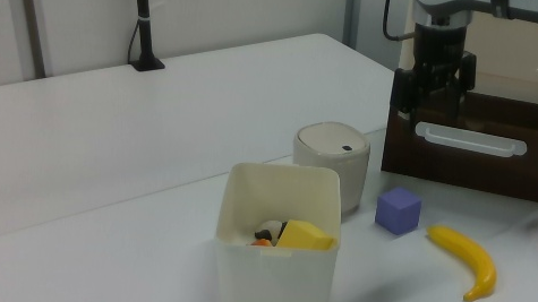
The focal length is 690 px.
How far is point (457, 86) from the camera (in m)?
1.061
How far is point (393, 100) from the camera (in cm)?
103.4
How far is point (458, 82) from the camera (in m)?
1.057
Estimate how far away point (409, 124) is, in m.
1.059
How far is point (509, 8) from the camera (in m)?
0.757
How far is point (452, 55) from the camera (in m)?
0.993
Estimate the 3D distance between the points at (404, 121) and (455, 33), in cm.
15.3
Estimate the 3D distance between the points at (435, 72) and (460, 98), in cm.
8.6
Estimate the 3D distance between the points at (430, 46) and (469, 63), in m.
0.103
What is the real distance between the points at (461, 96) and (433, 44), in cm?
13.8
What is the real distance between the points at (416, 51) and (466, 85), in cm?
12.0
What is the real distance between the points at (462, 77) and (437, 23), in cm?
15.8
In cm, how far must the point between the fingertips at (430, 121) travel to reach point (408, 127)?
5.3
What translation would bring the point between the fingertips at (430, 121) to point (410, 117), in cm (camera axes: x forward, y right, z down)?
-4.3, -3.7, -0.2
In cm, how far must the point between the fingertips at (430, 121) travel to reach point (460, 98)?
5.8
